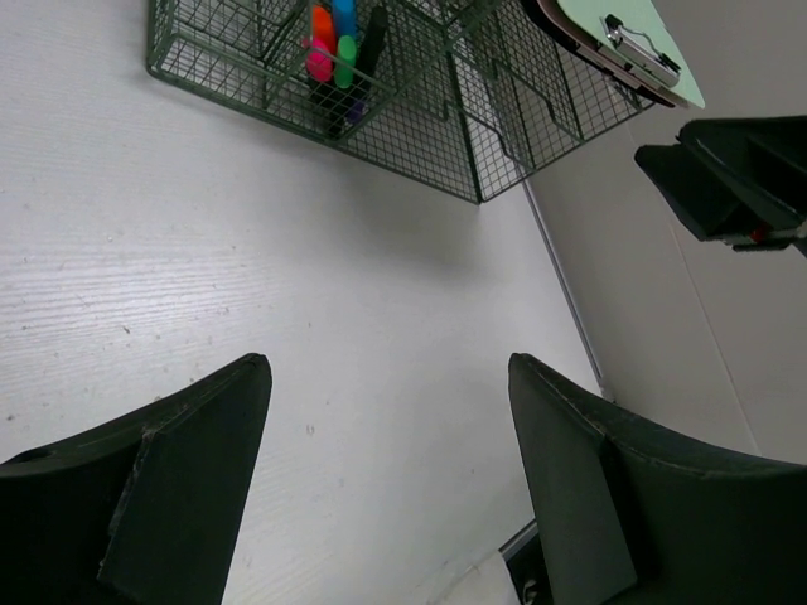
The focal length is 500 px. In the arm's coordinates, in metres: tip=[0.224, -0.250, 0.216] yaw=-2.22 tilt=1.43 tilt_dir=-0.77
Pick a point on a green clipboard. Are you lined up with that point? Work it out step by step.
Green clipboard: pixel (639, 18)
Where the gripper would land if it went straight down: (165, 465)
Gap right in the picture ~ 0.235 m
Gap up in the picture ~ 0.373 m
Picture right, in the arm's axes = (cos(yaw), sin(yaw)) = (cos(-2.22), sin(-2.22)) = (-0.605, -0.797)
Picture up, in the arm's axes = (-sin(yaw), cos(yaw)) = (0.797, -0.605)
Move = gap right * picture right + gap up * picture up = 0.235 * (-0.605, -0.797) + 0.373 * (0.797, -0.605) = (0.155, -0.413) m
Goal = tip + move = (0.224, -0.250) + (0.155, -0.413) = (0.379, -0.663) m
Distance to move = sqrt(0.155**2 + (-0.413)**2) = 0.441 m
Lined up (within 0.02 m)? 0.441 >= 0.02, so no
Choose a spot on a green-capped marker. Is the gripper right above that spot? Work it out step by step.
Green-capped marker: pixel (346, 51)
Where the gripper would land if it went straight down: (165, 465)
Gap right in the picture ~ 0.034 m
Gap up in the picture ~ 0.299 m
Picture right, in the arm's axes = (cos(yaw), sin(yaw)) = (cos(-2.22), sin(-2.22)) = (-0.605, -0.797)
Picture up, in the arm's axes = (-sin(yaw), cos(yaw)) = (0.797, -0.605)
Move = gap right * picture right + gap up * picture up = 0.034 * (-0.605, -0.797) + 0.299 * (0.797, -0.605) = (0.218, -0.208) m
Goal = tip + move = (0.224, -0.250) + (0.218, -0.208) = (0.442, -0.458) m
Distance to move = sqrt(0.218**2 + (-0.208)**2) = 0.301 m
Lined up (within 0.02 m)? 0.301 >= 0.02, so no
